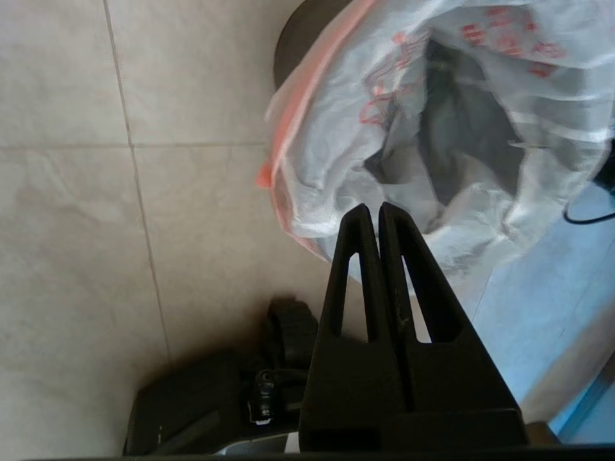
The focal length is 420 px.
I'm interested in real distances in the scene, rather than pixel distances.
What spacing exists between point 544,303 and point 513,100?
2.449 feet

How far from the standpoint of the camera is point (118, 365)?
703mm

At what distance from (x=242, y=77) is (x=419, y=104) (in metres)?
0.209

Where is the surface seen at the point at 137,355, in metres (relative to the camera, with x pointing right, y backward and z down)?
(-0.278, -0.700, 0.204)

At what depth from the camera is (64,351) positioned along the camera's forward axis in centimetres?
66.4

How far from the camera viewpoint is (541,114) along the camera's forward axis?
1.050ft

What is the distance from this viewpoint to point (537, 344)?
1.003 metres

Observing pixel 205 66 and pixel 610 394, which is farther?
pixel 610 394

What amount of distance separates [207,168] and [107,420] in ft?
1.742

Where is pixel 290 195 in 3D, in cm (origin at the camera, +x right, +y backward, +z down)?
(-1.1, -26.6, -2.2)

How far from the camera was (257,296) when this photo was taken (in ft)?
2.253

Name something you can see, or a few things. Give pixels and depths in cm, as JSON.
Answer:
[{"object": "bin", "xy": [296, 38], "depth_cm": 46.0}]

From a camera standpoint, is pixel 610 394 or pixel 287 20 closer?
pixel 287 20

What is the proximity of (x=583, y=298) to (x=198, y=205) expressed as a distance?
0.903 metres

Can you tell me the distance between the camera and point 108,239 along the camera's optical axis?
1.900 feet

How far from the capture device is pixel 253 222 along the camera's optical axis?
0.611 metres

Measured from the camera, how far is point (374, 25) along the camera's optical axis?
0.725 ft

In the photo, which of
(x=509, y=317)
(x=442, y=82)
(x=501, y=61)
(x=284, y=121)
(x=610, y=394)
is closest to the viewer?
(x=284, y=121)
